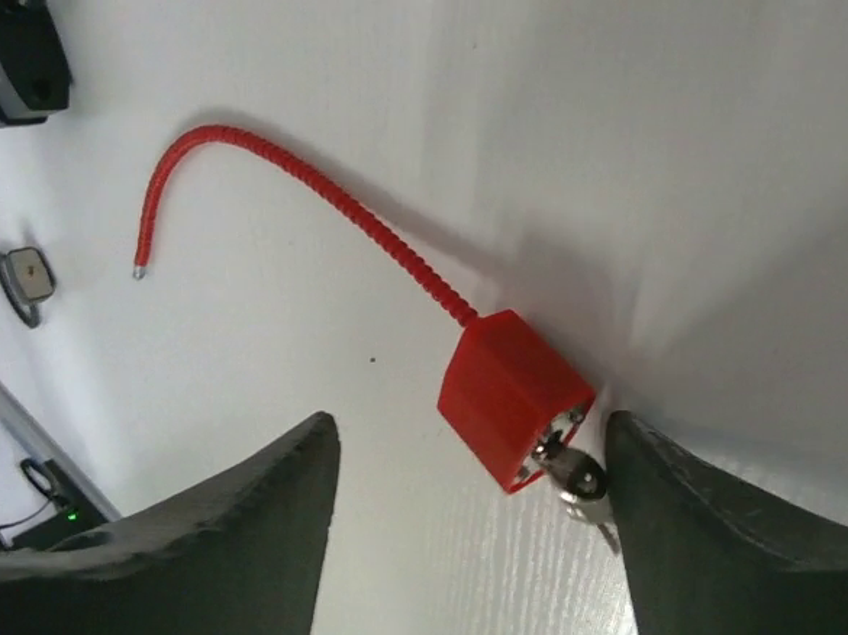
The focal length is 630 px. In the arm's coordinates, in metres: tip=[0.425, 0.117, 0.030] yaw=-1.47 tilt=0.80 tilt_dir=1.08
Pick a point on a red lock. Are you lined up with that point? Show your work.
Red lock: pixel (516, 397)
Going straight down, the gripper lands at: (477, 419)
Error right in the picture ~ 0.010 m
Error up in the picture ~ 0.009 m
Picture right, in the arm's axes = (cos(yaw), sin(yaw)) = (cos(-1.47), sin(-1.47)) = (0.101, -0.995)
Picture up, in the arm's axes = (-sin(yaw), cos(yaw)) = (0.995, 0.101)
Move = error right * picture right + error up * picture up = 0.010 * (0.101, -0.995) + 0.009 * (0.995, 0.101) = (0.010, -0.009) m
Goal = tip + move = (0.425, 0.117) + (0.010, -0.009) = (0.435, 0.108) m
Distance to move = sqrt(0.010**2 + (-0.009)**2) = 0.013 m
Lined up (within 0.02 m)? 0.013 < 0.02, so yes
